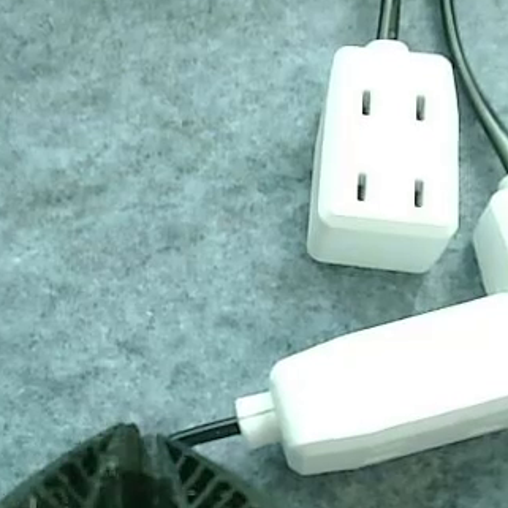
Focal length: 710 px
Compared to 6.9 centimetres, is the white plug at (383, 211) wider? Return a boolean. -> false
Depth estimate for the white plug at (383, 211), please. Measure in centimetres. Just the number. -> 14.9
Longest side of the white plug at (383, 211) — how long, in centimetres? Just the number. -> 5.4
